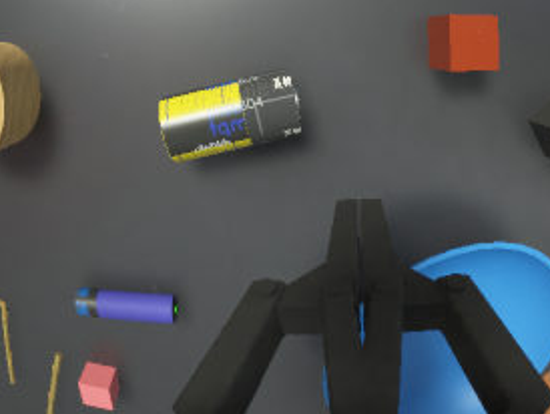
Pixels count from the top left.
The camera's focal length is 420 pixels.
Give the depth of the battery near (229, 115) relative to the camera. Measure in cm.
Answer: About 14.3 cm.
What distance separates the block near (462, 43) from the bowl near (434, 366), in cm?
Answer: About 18.2 cm.
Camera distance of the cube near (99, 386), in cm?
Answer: About 20.3 cm.
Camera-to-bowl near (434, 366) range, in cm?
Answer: About 22.3 cm.
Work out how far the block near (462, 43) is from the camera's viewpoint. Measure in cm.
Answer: About 13.8 cm.
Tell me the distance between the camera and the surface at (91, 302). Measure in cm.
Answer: About 18.7 cm.
